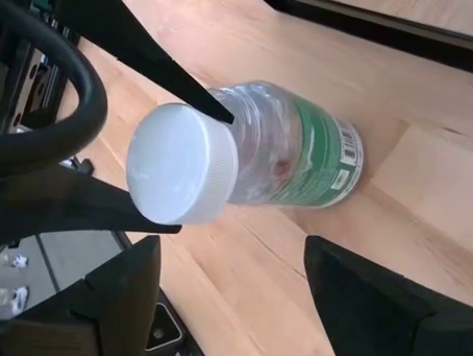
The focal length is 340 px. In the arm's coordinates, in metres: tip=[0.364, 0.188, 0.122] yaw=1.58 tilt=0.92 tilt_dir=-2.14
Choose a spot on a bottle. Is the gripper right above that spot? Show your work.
Bottle: pixel (280, 158)
Spot straight below the gripper: (388, 235)
Offset right in the image ≈ -0.012 m
Offset up in the image ≈ 0.036 m
Image right, in the arm's axes = (cos(yaw), sin(yaw)) = (cos(1.58), sin(1.58)) = (-0.009, 1.000)
Image up, in the arm's axes = (-sin(yaw), cos(yaw)) = (-1.000, -0.009)
Move = offset right × image right + offset up × image up = -0.012 × (-0.009, 1.000) + 0.036 × (-1.000, -0.009) = (-0.036, -0.012) m
New position = tip + move = (0.364, 0.188) + (-0.036, -0.012) = (0.328, 0.176) m
Length of the move = √((-0.036)² + (-0.012)²) = 0.038 m
Lined up (within 0.02 m)? 0.038 ≥ 0.02, so no
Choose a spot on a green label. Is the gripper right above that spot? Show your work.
Green label: pixel (328, 170)
Spot straight below the gripper: (388, 235)
Offset right in the image ≈ -0.010 m
Offset up in the image ≈ 0.034 m
Image right, in the arm's axes = (cos(yaw), sin(yaw)) = (cos(1.58), sin(1.58)) = (-0.009, 1.000)
Image up, in the arm's axes = (-sin(yaw), cos(yaw)) = (-1.000, -0.009)
Move = offset right × image right + offset up × image up = -0.010 × (-0.009, 1.000) + 0.034 × (-1.000, -0.009) = (-0.034, -0.010) m
New position = tip + move = (0.364, 0.188) + (-0.034, -0.010) = (0.330, 0.178) m
Length of the move = √((-0.034)² + (-0.010)²) = 0.035 m
Lined up (within 0.02 m)? 0.035 ≥ 0.02, so no
